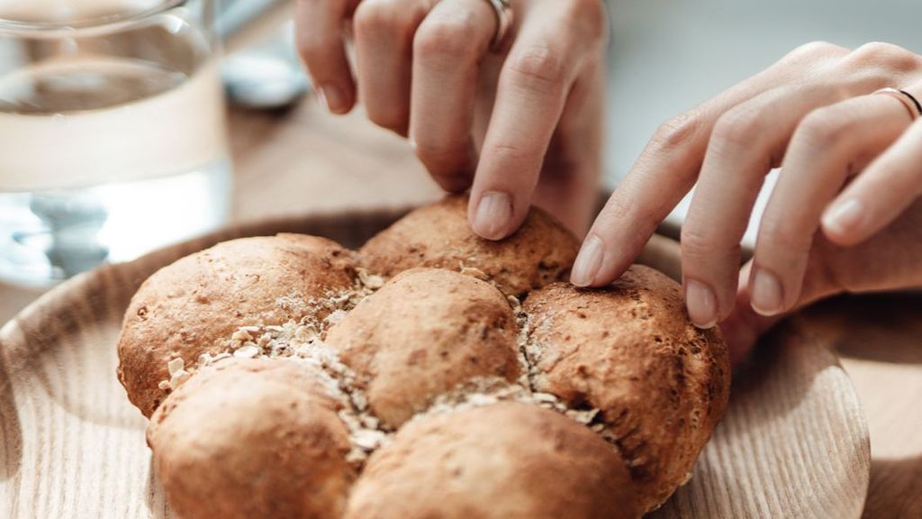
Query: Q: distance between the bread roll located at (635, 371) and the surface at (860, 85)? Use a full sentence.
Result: As the crow flies, the bread roll located at (635, 371) to the surface at (860, 85) is 118 mm.
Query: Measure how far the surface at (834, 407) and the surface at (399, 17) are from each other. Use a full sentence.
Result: The distance of the surface at (834, 407) from the surface at (399, 17) is about 198 mm.
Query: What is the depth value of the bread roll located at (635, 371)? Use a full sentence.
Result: In this image, the depth of the bread roll located at (635, 371) is roughly 389 mm.
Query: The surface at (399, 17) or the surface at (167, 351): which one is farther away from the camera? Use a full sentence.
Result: Of the surface at (399, 17) and the surface at (167, 351), the more distant from the viewpoint is the surface at (399, 17).
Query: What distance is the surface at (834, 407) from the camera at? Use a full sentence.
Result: Relative to the camera, the surface at (834, 407) sits at a depth of 425 mm.
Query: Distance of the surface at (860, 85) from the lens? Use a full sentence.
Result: Seen from the camera, the surface at (860, 85) lies at a depth of 419 mm.
